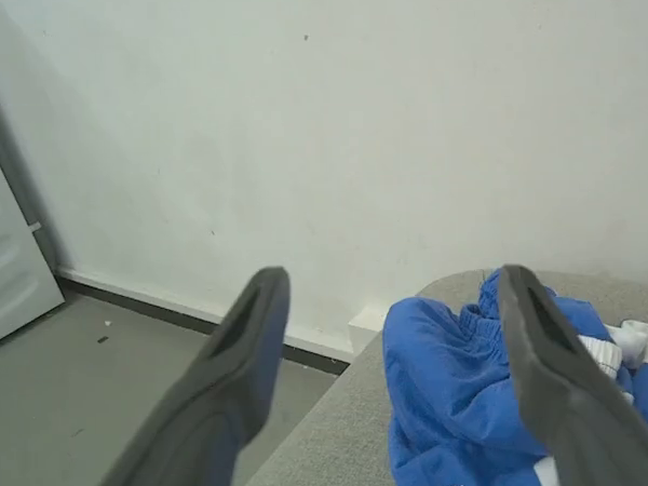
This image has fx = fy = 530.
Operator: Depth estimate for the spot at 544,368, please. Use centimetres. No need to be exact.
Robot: ~7 centimetres
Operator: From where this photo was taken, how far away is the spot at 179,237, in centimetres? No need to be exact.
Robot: ~115 centimetres
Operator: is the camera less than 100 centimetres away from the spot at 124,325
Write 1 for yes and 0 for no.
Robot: 0
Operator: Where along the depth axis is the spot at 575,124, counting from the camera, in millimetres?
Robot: ~506 millimetres
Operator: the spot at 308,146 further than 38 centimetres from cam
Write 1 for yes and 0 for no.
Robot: 1
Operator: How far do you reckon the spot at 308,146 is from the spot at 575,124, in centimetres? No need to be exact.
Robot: ~38 centimetres
